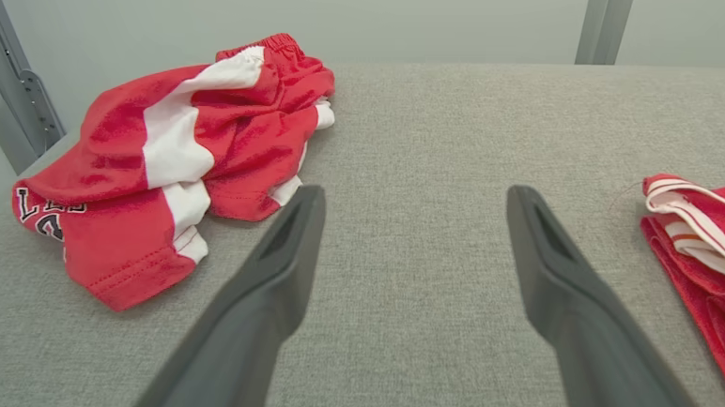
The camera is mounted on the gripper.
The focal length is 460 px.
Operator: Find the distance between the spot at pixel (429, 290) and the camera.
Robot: Approximately 236 millimetres.
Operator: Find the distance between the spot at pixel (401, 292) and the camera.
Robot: Approximately 236 millimetres.
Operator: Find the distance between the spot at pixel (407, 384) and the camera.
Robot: Approximately 203 millimetres.
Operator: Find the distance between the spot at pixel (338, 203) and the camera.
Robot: Approximately 288 millimetres.
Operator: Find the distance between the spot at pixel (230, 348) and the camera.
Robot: Approximately 71 millimetres.
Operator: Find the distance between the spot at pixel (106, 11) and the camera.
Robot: Approximately 763 millimetres.
